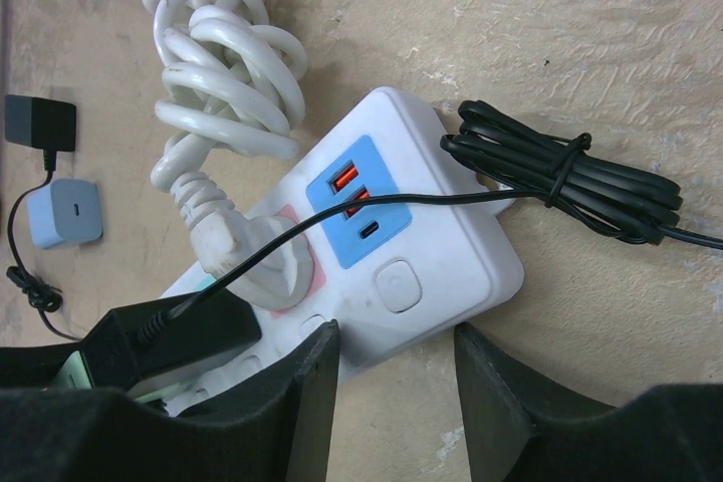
the small blue-grey charger at (63, 206) depth from viewpoint = 283 mm
width across the small blue-grey charger at (63, 206) = 45 mm
